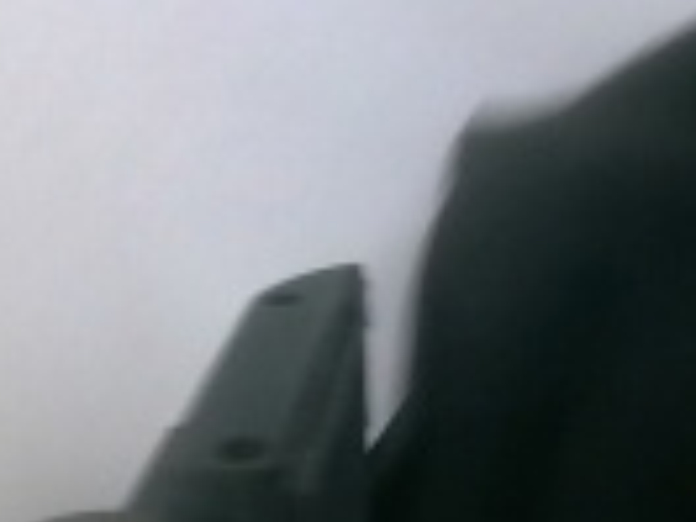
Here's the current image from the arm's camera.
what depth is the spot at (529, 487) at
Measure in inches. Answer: 4.5 inches.
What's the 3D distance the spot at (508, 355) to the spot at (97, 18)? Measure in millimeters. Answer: 88 millimeters.
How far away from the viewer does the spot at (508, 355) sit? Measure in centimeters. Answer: 12.7 centimeters.
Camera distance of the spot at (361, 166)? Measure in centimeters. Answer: 16.1 centimeters.
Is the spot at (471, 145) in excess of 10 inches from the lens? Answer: No.
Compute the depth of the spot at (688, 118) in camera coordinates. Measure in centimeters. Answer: 15.2 centimeters.
